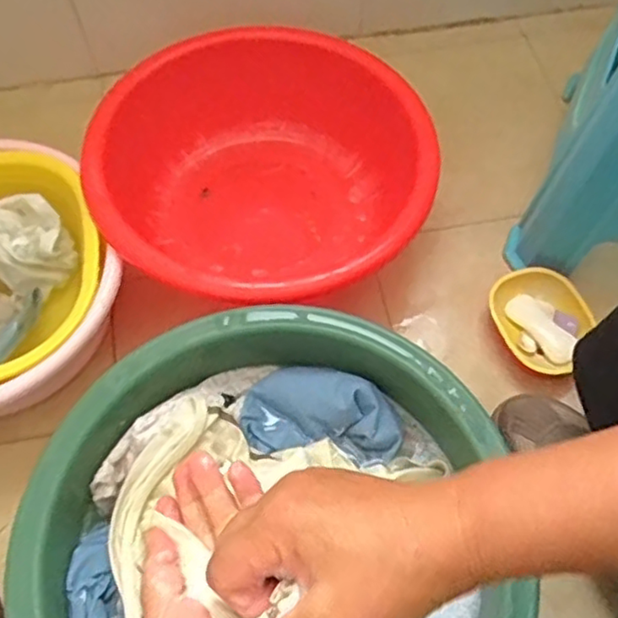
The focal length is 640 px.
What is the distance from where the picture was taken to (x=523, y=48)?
37.81 inches

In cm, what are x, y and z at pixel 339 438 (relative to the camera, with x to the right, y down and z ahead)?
(2.7, 11.4, 56.9)

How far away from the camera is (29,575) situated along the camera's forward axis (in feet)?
1.516

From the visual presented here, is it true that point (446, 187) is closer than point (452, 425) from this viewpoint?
No

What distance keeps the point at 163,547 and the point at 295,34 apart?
61.8 centimetres

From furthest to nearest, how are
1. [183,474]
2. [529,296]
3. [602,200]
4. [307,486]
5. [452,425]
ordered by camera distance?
[529,296], [602,200], [452,425], [183,474], [307,486]

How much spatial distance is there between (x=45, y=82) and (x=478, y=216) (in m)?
0.631

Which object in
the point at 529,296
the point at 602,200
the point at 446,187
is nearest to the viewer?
the point at 602,200

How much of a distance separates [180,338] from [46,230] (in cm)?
20.9

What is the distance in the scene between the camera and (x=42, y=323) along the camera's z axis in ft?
2.132

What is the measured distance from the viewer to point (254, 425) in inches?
22.55

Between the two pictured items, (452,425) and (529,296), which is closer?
(452,425)

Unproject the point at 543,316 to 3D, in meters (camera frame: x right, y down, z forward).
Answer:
(0.253, 0.008, 0.697)

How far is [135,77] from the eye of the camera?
2.414 ft

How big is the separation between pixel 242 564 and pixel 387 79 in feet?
1.997

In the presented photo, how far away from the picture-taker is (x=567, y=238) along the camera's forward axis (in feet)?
2.268

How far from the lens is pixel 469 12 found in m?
0.966

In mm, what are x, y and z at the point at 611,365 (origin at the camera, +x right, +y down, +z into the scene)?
(240, 45, 512)

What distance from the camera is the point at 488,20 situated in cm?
98.5

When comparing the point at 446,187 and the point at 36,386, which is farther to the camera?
the point at 446,187

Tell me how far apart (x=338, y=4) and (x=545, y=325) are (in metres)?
0.567

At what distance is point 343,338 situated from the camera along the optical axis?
1.810ft

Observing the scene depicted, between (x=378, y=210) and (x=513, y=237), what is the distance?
6.41 inches
